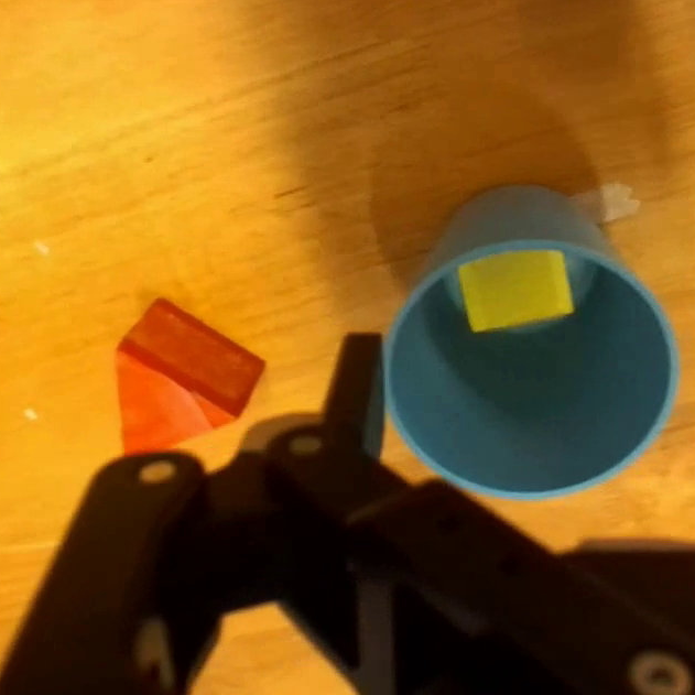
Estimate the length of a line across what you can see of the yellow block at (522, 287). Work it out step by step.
Real span ~ 3.3 cm
Edges: (463, 300), (569, 278)
Span in pixels = sqrt((569 - 463)**2 + (300 - 278)**2) = 108 px
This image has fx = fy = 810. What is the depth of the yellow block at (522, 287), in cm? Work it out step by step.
Depth = focal length * real span / span in pixels = 810 * 3.3 / 108 = 24.8 cm
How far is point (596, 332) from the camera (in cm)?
27.0
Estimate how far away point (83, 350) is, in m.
0.318
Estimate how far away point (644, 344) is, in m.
0.231
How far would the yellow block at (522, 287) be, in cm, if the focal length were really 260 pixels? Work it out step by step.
Depth = focal length * real span / span in pixels = 260 * 3.3 / 108 = 7.9 cm
